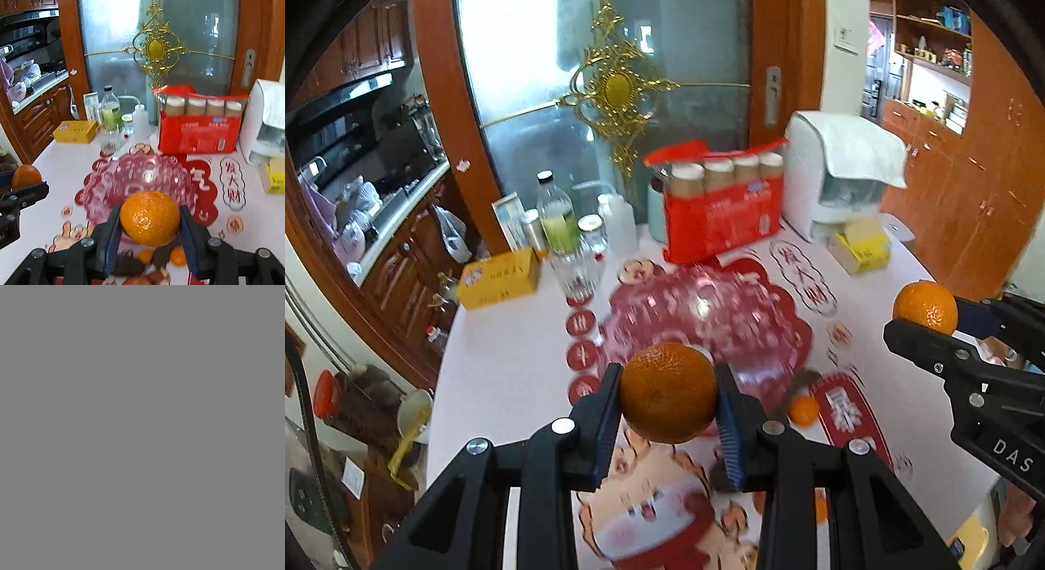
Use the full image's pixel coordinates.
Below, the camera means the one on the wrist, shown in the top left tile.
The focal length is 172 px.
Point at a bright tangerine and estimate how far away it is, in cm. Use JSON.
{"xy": [150, 218], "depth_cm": 9.8}
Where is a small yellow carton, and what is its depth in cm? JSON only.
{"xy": [280, 179], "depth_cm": 43.1}
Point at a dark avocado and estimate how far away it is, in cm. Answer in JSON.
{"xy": [129, 266], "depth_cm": 30.0}
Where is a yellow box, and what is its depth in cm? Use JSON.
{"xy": [75, 131], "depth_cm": 63.8}
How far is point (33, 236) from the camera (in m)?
0.37
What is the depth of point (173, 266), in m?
0.34
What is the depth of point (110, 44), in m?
0.54
